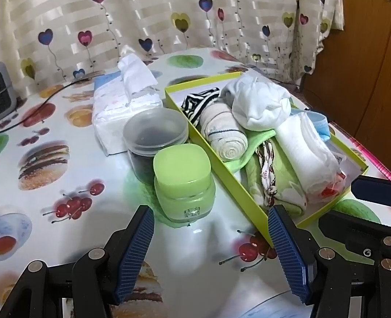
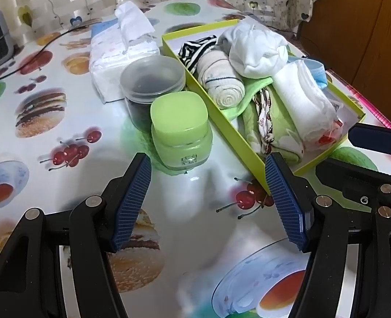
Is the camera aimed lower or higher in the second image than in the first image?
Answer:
lower
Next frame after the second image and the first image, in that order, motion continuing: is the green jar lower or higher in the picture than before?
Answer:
lower
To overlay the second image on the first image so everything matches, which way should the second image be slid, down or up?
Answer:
down
